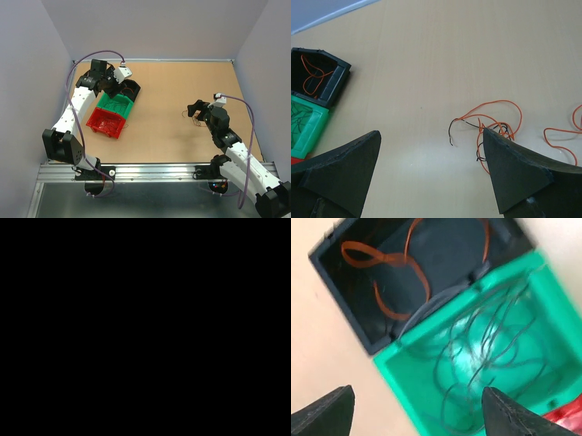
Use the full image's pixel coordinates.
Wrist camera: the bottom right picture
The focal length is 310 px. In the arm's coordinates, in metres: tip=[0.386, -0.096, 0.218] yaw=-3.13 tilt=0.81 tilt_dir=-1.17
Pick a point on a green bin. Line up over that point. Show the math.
Green bin: at (489, 355)
Where the gripper would land: (491, 347)
Error right in the image ≈ -0.002 m
Error up in the image ≈ -0.009 m
Image right, in the arm's axes = (cos(yaw), sin(yaw)) = (cos(-3.13), sin(-3.13)) = (-1.000, -0.012)
Image up, in the arm's axes = (-sin(yaw), cos(yaw)) = (0.012, -1.000)
Move = error right * image right + error up * image up = -0.002 * (-1.000, -0.012) + (-0.009) * (0.012, -1.000) = (0.002, 0.009) m
New position = tip + move = (0.386, -0.096) + (0.002, 0.009) = (0.388, -0.087) m
Length of the move = sqrt(0.002^2 + 0.009^2) = 0.009 m
Lined up before moving (within 0.02 m)? 0.009 < 0.02, so yes
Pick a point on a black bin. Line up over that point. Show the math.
Black bin: at (412, 254)
Where the gripper would land: (491, 347)
Error right in the image ≈ -0.089 m
Error up in the image ≈ 0.103 m
Image right, in the arm's axes = (cos(yaw), sin(yaw)) = (cos(-3.13), sin(-3.13)) = (-1.000, -0.012)
Image up, in the arm's axes = (-sin(yaw), cos(yaw)) = (0.012, -1.000)
Move = error right * image right + error up * image up = -0.089 * (-1.000, -0.012) + 0.103 * (0.012, -1.000) = (0.090, -0.102) m
New position = tip + move = (0.386, -0.096) + (0.090, -0.102) = (0.476, -0.198) m
Length of the move = sqrt(0.090^2 + (-0.102)^2) = 0.136 m
Lined up before moving (within 0.02 m)? 0.136 >= 0.02, so no
